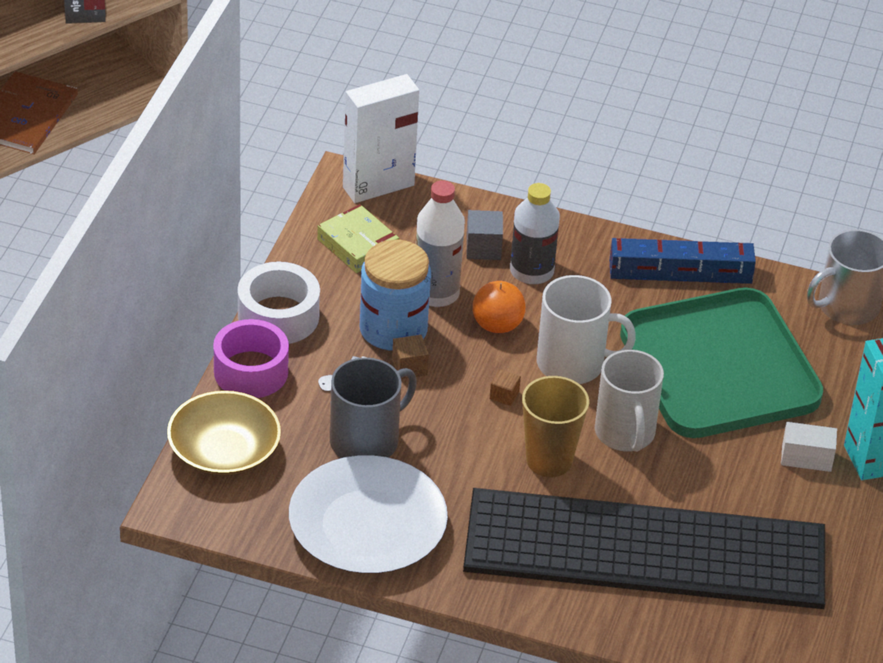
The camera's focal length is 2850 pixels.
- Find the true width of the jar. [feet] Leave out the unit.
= 0.3
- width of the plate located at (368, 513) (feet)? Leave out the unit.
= 0.6
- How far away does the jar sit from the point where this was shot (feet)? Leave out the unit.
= 11.9
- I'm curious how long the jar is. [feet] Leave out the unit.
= 0.4
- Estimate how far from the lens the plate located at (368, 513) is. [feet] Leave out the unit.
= 11.4
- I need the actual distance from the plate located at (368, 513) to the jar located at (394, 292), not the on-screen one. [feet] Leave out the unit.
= 1.0
